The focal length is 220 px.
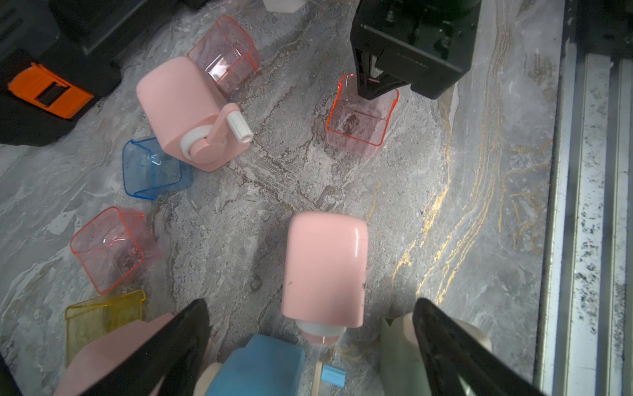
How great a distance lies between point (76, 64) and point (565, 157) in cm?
48.7

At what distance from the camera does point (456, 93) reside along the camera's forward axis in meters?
0.230

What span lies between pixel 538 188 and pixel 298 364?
0.853 feet

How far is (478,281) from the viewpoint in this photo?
0.199 metres

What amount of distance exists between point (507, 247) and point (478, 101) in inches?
5.35

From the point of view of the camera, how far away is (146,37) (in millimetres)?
277

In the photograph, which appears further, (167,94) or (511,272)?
(511,272)

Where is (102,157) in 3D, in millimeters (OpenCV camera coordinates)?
(-241, -32, 254)

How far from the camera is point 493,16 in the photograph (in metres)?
0.241

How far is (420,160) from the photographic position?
0.728 ft

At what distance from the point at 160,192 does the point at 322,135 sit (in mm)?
178

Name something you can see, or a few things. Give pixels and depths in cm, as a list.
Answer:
- pink pencil sharpener (325, 267): 13.9 cm
- crank (219, 128): 16.3 cm
- yellow tray (102, 315): 21.1 cm
- blue tray (151, 172): 24.4 cm
- blue sharpener (260, 366): 15.6 cm

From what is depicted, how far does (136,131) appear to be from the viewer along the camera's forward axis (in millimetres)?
256

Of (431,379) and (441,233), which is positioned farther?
(441,233)

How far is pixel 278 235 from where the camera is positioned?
0.222m

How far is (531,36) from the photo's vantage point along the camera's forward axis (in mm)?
233

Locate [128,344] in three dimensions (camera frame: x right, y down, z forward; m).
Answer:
(-0.132, 0.106, 0.159)
